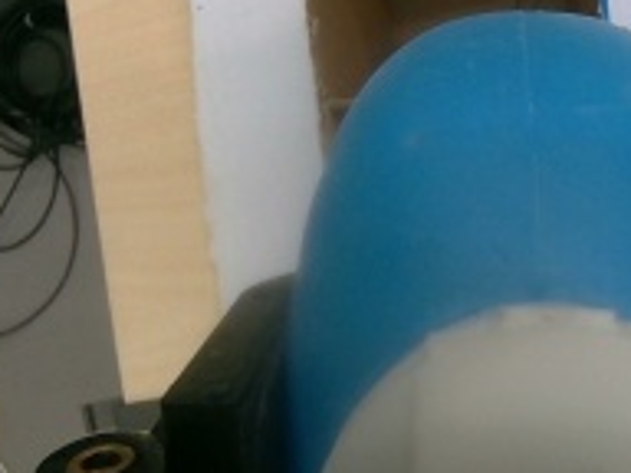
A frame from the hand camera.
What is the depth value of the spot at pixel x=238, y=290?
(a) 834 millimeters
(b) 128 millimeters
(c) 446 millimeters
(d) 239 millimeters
(c) 446 millimeters
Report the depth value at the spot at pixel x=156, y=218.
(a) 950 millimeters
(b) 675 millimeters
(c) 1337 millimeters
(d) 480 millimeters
(d) 480 millimeters
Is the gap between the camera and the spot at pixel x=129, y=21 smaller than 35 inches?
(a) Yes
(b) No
(a) Yes
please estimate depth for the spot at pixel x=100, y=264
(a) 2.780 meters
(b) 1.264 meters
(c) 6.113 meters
(b) 1.264 meters
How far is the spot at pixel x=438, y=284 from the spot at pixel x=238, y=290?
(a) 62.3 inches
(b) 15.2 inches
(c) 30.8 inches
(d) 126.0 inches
(b) 15.2 inches
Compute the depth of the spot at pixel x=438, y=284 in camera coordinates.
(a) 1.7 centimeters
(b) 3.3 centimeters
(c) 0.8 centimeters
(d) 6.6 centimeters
(d) 6.6 centimeters
